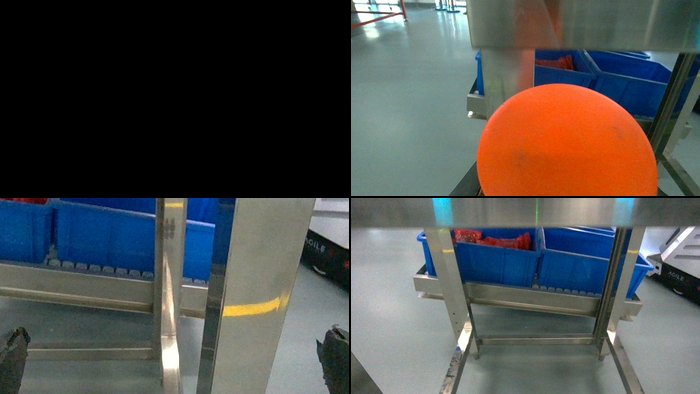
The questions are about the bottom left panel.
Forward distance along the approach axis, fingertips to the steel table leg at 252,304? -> About 79 mm.
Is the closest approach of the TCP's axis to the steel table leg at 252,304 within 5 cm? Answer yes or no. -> no
